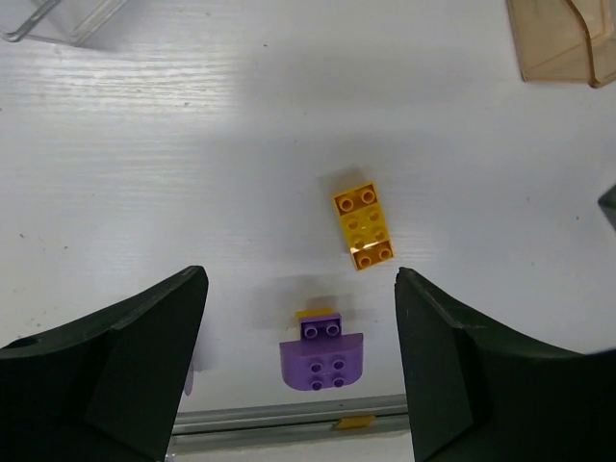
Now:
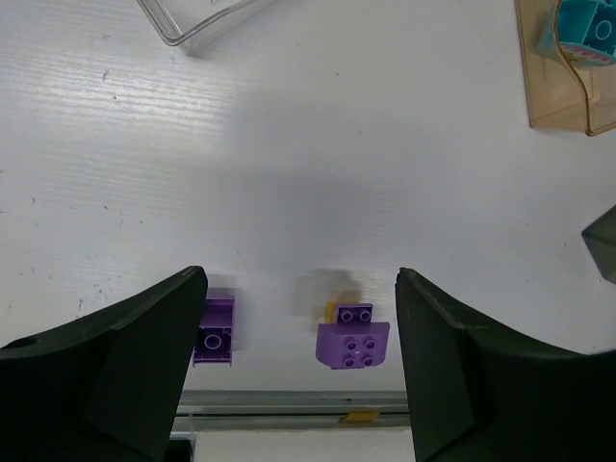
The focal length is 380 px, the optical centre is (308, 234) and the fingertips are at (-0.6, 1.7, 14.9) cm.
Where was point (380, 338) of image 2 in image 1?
[351, 354]
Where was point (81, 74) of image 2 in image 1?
out of view
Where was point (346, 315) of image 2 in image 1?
[310, 331]
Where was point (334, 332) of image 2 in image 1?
[296, 352]
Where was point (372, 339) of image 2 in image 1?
[340, 358]
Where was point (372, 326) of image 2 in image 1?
[342, 340]
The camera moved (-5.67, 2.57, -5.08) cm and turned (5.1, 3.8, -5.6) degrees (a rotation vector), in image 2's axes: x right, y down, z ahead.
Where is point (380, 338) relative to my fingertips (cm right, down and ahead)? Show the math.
Match in image 1: (351, 354)
Lens distortion: small
Corrected for the turn = (351, 354) rotated by (-5.1, -3.8, 5.6) degrees = (313, 394)
Disparity in x = 313 - 380 = -67 px
Pixels from centre = 313 - 308 = 5 px
Depth = (focal length · move right - pixels from centre · move ahead) / disparity = (380 · (-5.67) - 5 · (-5.08)) / (-67) = (-2154.6 - (-25.4)) / (-67) = -2129.2 / (-67) = 31.8 cm
Right of the camera = (x - centre x) · depth / focal length = (380 - 308) · 31.8 / 380 = 6.0 cm
Down from the camera = (y - centre y) · depth / focal length = (338 - 234) · 31.8 / 380 = 8.7 cm
Offset = (right, down, depth) - fingertips = (6.0, 8.7, 31.8) - (-0.6, 1.7, 14.9) = (6.6, 7.0, 16.9) cm
Between the fingers? no
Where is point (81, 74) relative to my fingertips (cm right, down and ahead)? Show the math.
Match in image 1: out of view, so can't triangulate
Depth ≈ 26.9 cm
Right of the camera ≈ -16.3 cm
Down from the camera ≈ -11.5 cm
Offset = (right, down, depth) - fingertips = (-16.3, -11.5, 26.9) - (-0.6, 1.7, 14.9) = (-15.7, -13.2, 12.0) cm
Between the fingers? no
